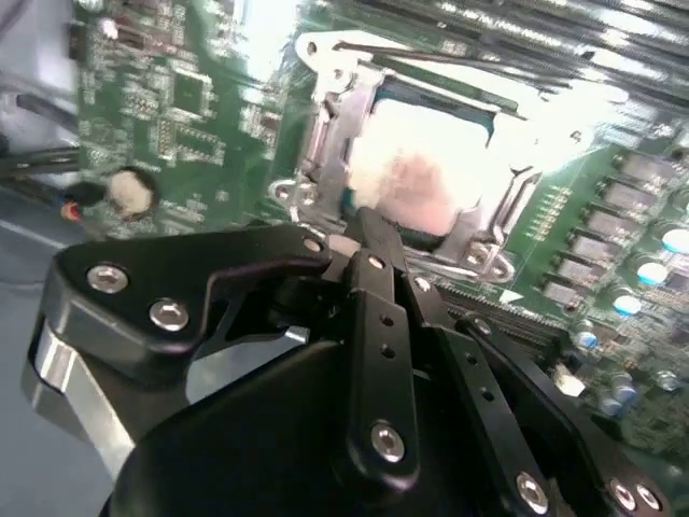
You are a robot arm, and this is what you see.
The round coin battery near (130, 192) appears at a camera distance of 0.19 m.
The camera sees the surface at (307, 148) at a depth of 0.16 m.
Comparing the surface at (495, 459) and the cpu near (431, 162), the smaller distance from the camera belongs to the surface at (495, 459).
The estimated distance from the round coin battery near (130, 192) to the cpu near (431, 162) is 0.13 m.
The z-distance from the camera to the surface at (438, 109) is 0.14 m.
The surface at (240, 330) appears at a camera distance of 0.10 m.
In the real scene, the surface at (240, 330) and the surface at (308, 392) are separated by 0.03 m, point to point.
The distance between the lens and the surface at (673, 324) is 0.17 m.
